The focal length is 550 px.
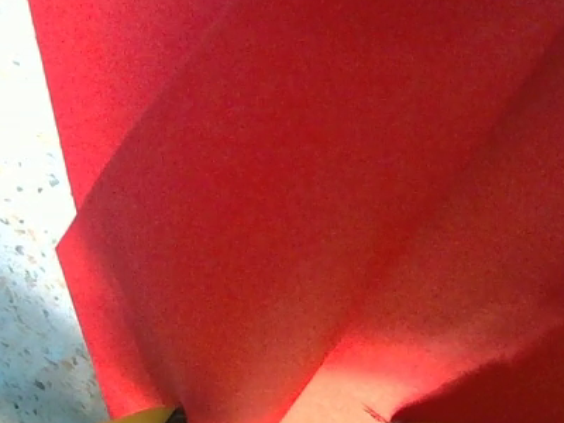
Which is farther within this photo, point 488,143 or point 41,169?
point 41,169

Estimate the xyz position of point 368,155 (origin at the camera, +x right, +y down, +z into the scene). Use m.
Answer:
(0.010, -0.007, 0.067)

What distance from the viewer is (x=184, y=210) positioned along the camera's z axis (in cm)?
8.4

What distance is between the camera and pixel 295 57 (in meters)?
0.07

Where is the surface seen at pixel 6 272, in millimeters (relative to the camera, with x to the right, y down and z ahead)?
(-63, 14, 127)

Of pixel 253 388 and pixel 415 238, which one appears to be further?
pixel 253 388

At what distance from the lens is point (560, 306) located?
6.4 centimetres

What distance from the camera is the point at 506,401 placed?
7.4 cm

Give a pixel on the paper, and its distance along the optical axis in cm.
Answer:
(375, 140), 6.5 cm

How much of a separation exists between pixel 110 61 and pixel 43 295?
2.59 inches

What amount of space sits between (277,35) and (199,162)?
0.02m

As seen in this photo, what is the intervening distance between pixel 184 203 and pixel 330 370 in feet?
0.11

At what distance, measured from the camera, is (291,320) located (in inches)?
3.31

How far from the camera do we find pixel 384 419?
0.09 meters

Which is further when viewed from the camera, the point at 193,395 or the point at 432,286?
the point at 193,395

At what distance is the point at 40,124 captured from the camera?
96mm

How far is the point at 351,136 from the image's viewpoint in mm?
66
